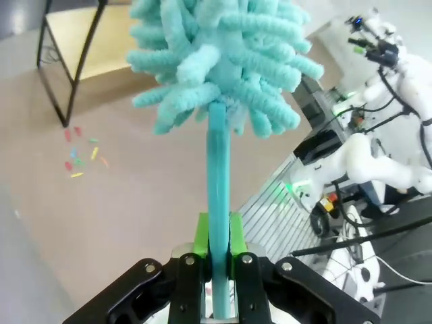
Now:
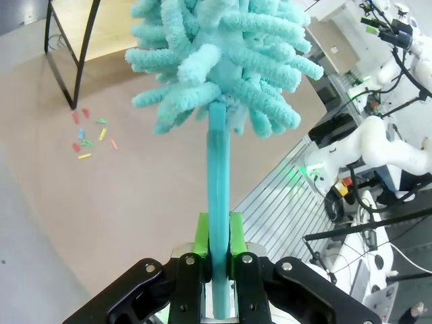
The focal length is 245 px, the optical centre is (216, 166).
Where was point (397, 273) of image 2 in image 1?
[384, 284]
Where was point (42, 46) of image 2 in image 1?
[34, 60]
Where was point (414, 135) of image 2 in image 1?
[397, 149]
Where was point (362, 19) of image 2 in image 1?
[349, 39]
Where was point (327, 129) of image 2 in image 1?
[311, 145]
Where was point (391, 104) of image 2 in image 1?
[375, 119]
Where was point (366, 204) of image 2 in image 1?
[352, 218]
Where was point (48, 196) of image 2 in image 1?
[41, 215]
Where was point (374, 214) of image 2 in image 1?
[359, 228]
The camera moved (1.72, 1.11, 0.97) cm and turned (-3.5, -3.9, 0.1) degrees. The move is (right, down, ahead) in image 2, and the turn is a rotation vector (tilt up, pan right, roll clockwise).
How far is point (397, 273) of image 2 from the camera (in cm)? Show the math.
In image 1: (384, 284)
Lens distortion: too large to triangulate
Depth: about 110.7 cm
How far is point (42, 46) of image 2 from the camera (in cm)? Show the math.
In image 1: (34, 60)
Lens distortion: too large to triangulate
Depth: about 46.0 cm
